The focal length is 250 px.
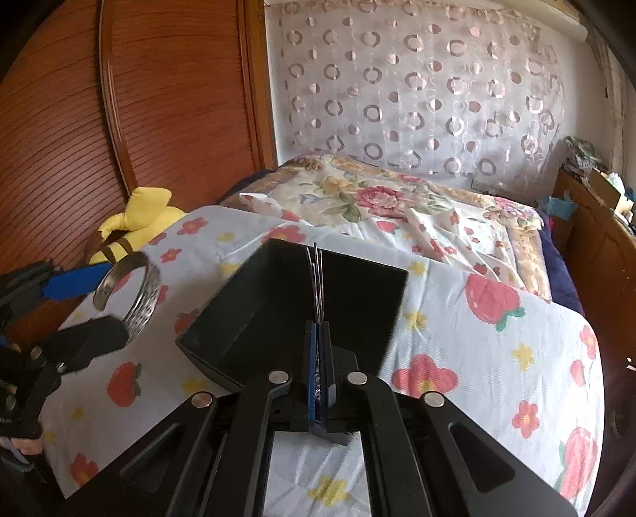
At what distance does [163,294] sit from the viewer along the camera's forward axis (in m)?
0.254

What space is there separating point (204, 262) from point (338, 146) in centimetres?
194.5

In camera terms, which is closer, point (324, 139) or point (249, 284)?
point (249, 284)

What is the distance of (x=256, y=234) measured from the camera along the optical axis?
1.087ft

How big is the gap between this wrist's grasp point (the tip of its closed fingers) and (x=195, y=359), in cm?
8.1

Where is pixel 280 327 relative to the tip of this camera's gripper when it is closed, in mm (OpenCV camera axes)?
(-34, 17, 87)

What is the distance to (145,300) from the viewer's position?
3.75 inches

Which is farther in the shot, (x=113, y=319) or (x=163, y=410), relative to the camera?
(x=163, y=410)

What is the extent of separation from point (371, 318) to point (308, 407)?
5.47 inches

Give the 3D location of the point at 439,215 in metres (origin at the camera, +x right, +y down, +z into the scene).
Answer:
(0.467, -0.202, 0.837)

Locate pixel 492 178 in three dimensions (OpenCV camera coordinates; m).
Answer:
(1.372, -0.703, 1.459)

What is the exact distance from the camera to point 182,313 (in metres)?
0.233

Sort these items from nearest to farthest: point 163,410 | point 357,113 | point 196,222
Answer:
point 163,410 → point 196,222 → point 357,113

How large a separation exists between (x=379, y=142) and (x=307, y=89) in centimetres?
76.6

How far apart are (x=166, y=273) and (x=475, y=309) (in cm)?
37.3

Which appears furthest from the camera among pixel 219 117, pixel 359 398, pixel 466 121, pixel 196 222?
pixel 466 121

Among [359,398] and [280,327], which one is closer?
[359,398]

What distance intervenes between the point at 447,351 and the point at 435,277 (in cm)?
9.4

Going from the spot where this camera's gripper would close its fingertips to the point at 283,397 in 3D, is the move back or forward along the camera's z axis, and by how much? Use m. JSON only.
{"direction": "back", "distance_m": 0.054}

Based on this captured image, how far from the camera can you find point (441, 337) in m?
0.196

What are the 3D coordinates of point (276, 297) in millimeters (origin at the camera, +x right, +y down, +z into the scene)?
(-39, 28, 237)

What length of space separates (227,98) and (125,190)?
615 mm

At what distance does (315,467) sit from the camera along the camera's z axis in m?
0.126

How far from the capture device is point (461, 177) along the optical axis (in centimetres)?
160.4

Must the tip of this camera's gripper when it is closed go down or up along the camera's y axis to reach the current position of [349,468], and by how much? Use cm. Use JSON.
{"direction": "down", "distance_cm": 9.9}

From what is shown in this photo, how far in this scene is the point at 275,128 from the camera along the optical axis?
6.609 ft

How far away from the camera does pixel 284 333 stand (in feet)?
0.689
